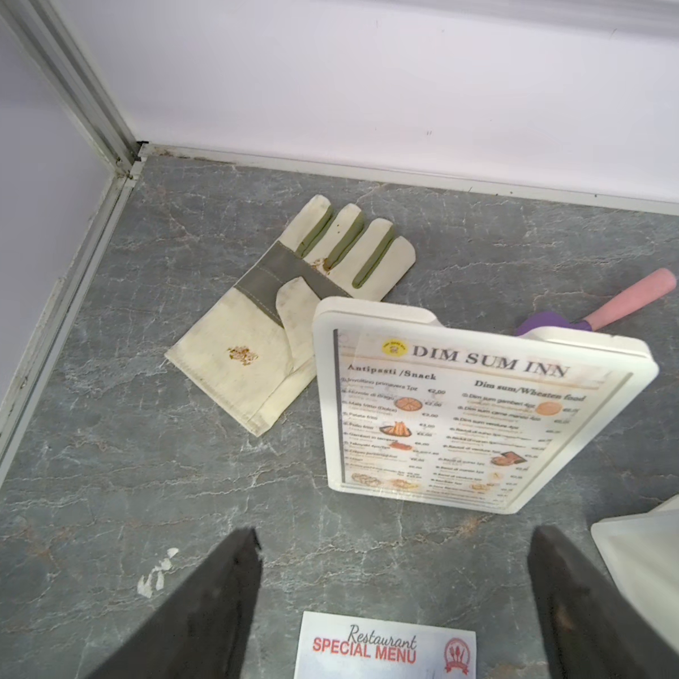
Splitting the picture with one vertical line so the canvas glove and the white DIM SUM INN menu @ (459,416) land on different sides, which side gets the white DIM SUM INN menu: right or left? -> Right.
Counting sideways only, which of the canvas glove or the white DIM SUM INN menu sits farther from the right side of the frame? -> The canvas glove.
